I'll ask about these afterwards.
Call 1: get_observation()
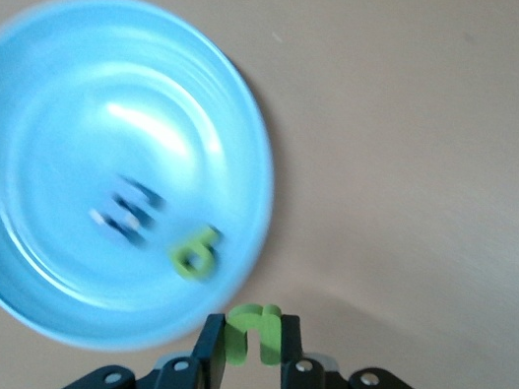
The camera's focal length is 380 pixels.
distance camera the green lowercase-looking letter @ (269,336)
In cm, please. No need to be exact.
about 15 cm

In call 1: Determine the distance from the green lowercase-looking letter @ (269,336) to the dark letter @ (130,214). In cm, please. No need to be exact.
about 13 cm

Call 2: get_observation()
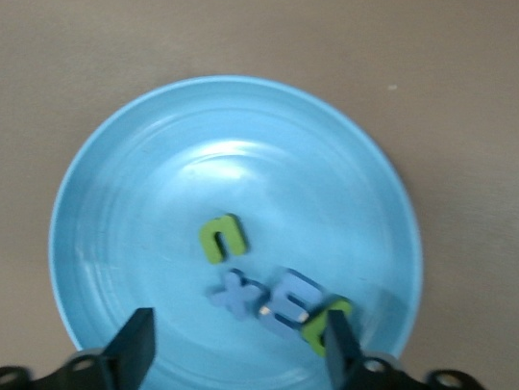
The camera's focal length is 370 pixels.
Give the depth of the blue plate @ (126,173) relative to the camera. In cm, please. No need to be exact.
about 21 cm

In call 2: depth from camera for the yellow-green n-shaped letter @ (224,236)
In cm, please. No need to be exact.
about 21 cm

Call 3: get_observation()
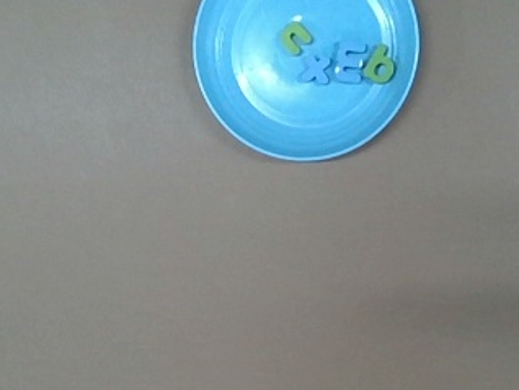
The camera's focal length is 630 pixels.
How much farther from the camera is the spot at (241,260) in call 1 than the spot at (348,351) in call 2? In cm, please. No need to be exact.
10 cm

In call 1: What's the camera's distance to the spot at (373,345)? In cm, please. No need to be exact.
about 23 cm

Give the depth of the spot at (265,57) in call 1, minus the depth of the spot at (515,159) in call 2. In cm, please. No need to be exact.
3 cm

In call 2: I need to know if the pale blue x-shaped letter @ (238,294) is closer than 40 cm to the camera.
yes

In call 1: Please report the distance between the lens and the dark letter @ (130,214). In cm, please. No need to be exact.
about 24 cm

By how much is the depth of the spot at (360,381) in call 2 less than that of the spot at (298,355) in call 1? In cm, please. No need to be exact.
2 cm

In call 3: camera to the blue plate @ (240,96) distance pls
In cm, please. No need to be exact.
about 59 cm

